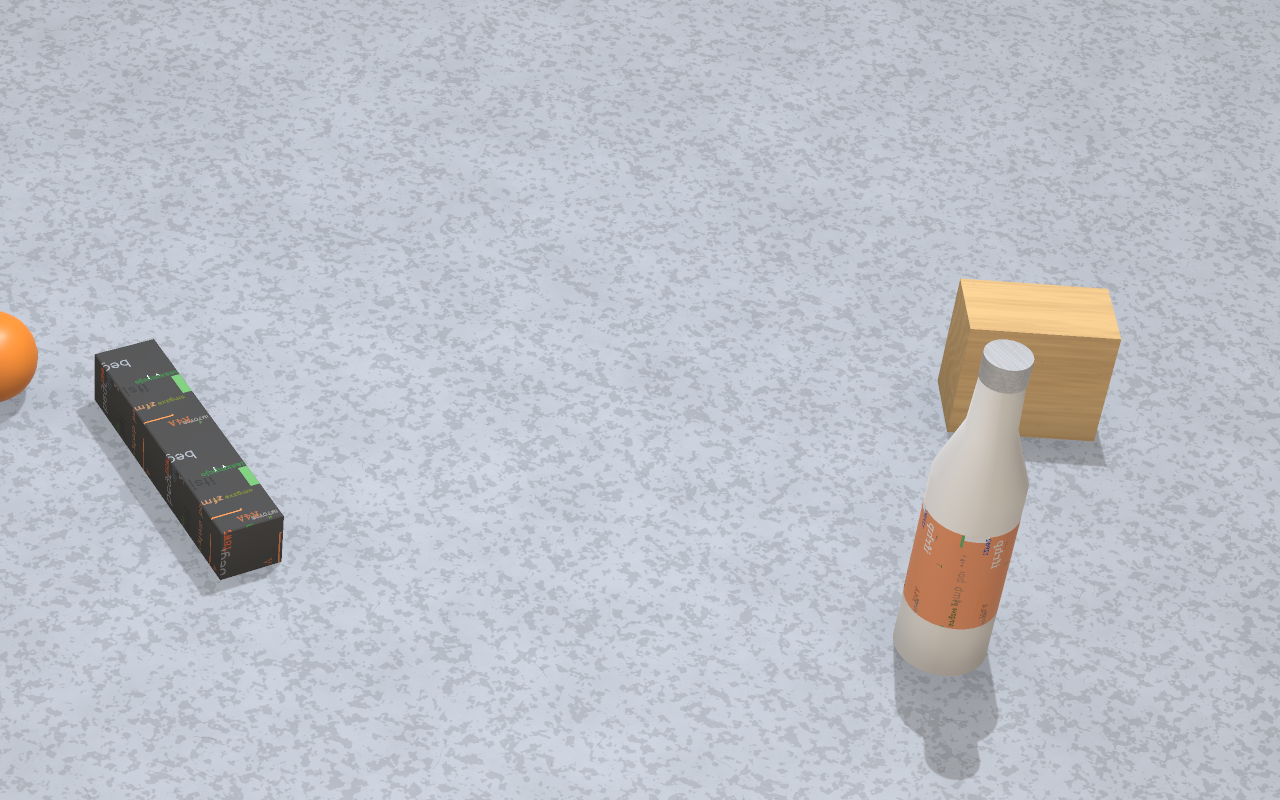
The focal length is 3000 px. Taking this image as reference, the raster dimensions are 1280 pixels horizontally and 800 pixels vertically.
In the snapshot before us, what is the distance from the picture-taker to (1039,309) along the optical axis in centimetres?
203.6

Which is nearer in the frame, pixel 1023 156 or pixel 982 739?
pixel 982 739

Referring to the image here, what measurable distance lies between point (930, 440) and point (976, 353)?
0.073m

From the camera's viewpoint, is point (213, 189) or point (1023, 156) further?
point (1023, 156)

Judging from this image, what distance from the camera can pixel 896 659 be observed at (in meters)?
1.878

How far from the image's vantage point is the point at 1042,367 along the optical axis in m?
2.033

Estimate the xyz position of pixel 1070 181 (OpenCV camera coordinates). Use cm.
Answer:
(33.4, -17.0, 232.9)

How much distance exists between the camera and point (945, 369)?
2.084 metres

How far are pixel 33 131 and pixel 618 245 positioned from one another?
44.3 cm

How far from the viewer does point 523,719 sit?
5.903 feet

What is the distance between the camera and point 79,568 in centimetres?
185.8

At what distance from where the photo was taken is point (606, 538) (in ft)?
6.355

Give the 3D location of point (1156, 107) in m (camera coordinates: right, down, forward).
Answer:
(0.418, -0.237, 2.429)

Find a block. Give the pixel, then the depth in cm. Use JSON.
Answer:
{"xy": [1057, 342], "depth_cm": 202.0}

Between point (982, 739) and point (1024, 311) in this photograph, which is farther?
point (1024, 311)

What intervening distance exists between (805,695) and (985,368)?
9.54 inches

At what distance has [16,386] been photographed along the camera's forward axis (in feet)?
6.405
